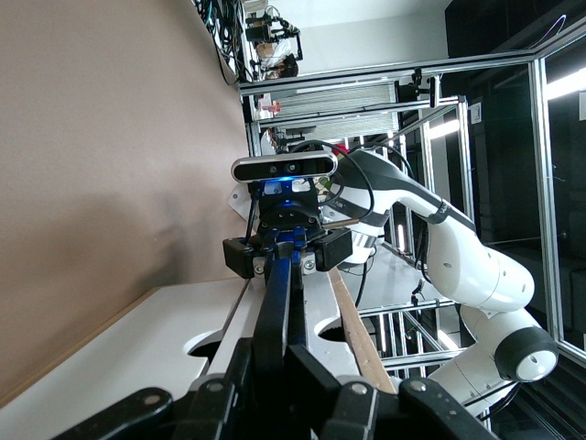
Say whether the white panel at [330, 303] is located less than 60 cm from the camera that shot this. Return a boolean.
true

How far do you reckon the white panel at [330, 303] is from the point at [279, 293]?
About 8.3 cm.

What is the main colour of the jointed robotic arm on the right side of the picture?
Mostly white

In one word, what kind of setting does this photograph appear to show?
Laboratory

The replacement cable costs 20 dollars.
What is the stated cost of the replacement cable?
The replacement cable costs 20 dollars.

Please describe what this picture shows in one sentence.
A white robotic arm with dark joint bands stands near a metal frame, with a depth camera, black gripper parts and white panels in the foreground.

